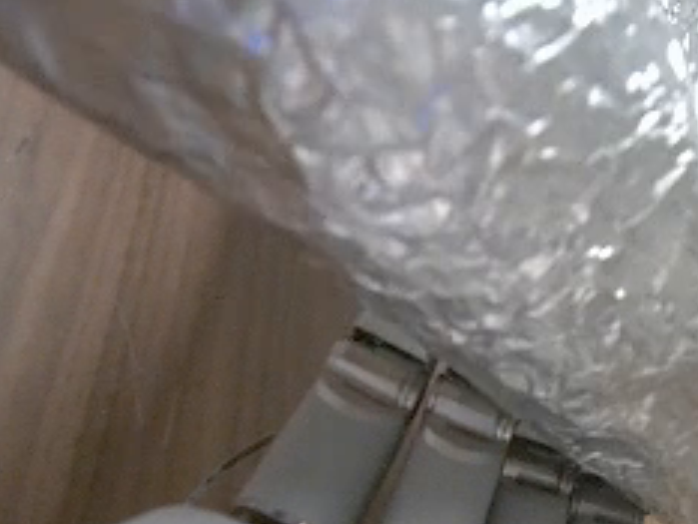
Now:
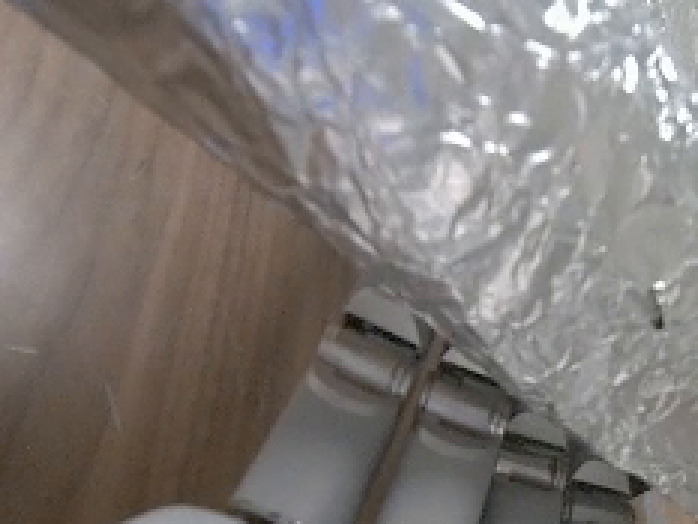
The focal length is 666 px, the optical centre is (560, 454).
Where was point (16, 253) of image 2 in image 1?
out of view
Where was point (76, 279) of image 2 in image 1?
out of view
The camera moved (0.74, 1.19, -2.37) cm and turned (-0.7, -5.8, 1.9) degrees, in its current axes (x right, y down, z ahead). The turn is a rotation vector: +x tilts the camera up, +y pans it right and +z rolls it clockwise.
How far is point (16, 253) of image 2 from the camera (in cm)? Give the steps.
Same point in image 1: out of view, so can't triangulate
Estimated depth ≈ 18.8 cm
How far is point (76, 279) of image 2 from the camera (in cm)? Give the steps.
Same point in image 1: out of view, so can't triangulate
Estimated depth ≈ 19.7 cm
